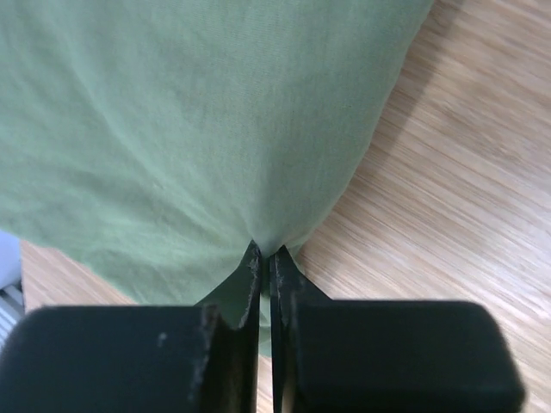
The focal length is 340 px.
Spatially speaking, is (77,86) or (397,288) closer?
(397,288)

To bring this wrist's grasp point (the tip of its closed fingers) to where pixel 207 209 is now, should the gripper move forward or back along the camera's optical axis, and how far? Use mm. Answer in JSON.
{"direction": "forward", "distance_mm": 27}

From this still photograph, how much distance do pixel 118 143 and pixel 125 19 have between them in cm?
6.5

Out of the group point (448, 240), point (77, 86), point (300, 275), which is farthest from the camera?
point (77, 86)

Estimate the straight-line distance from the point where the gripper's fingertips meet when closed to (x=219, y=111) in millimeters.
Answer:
66

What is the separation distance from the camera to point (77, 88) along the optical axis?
0.19 m

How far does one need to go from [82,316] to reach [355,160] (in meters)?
0.12

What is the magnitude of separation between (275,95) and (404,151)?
5.7cm

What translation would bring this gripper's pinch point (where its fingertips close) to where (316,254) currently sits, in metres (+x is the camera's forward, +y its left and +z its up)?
(0.024, -0.024, -0.005)

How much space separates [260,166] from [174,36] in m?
0.07

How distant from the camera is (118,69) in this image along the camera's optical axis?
164 millimetres

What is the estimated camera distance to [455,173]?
0.13 m

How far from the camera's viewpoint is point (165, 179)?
18.2cm

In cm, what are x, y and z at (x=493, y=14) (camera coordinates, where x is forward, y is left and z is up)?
(10.6, -6.9, 6.1)

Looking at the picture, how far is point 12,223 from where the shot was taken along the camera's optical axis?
0.798 ft

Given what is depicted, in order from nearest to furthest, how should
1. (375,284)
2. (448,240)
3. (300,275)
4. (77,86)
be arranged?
(300,275) < (448,240) < (375,284) < (77,86)

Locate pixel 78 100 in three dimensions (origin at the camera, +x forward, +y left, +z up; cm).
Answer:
(18.9, 11.2, 6.1)

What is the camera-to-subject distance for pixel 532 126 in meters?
0.11

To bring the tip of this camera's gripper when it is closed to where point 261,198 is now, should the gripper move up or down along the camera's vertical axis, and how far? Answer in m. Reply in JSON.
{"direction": "up", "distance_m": 0.023}

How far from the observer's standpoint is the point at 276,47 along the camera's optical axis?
129mm

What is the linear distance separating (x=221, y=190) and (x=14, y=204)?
0.576 ft

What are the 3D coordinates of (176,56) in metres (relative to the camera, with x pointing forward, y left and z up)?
(0.149, 0.045, 0.068)

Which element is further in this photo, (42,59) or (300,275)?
(42,59)

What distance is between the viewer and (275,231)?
0.15 m

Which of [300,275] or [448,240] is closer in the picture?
[300,275]

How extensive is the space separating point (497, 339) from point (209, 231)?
0.525ft

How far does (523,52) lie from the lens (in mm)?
106
